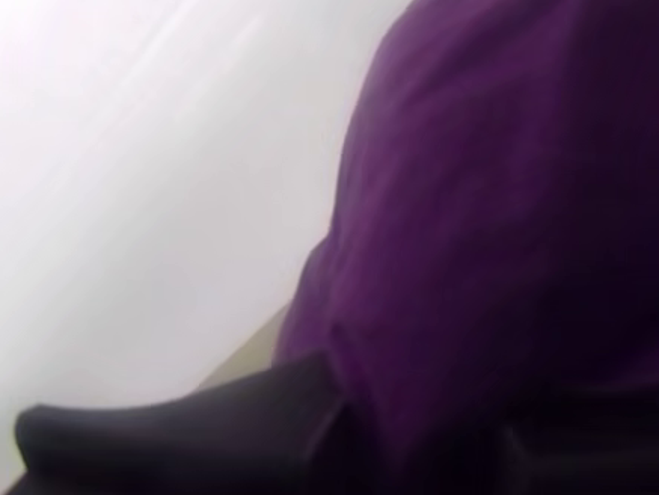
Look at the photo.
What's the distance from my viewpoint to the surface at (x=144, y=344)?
approximately 27.3 inches
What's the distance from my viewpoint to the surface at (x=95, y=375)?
approximately 27.9 inches
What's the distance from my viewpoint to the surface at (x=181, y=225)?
approximately 22.1 inches
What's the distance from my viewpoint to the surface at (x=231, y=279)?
approximately 25.0 inches
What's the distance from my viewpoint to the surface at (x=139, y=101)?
approximately 17.3 inches
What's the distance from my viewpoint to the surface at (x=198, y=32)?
approximately 16.1 inches
